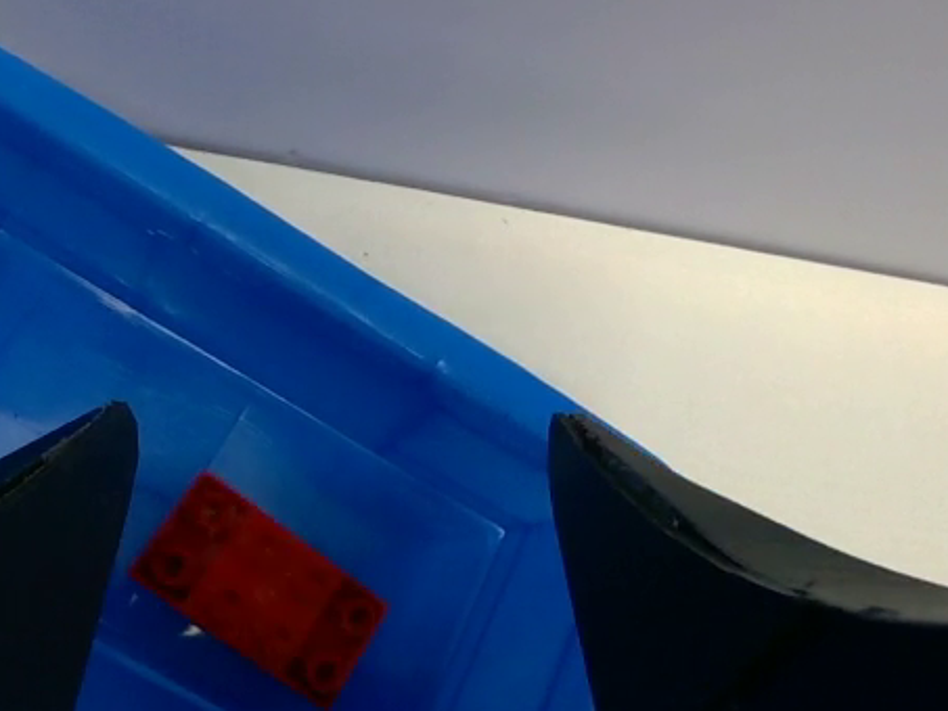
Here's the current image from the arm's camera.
### Does the red brick at (260,588) lie to the left of the claw here? True or false?
True.

### What direction should the gripper shift laterally to get closer to the bin at (229,249)?
left

### To head to the bin at (229,249), should the red brick at (260,588) move down or up in the image?
up

### Will moving the gripper forward by 0.08 m overshoot the bin at (229,249) at the fingertips? True or false?
True.

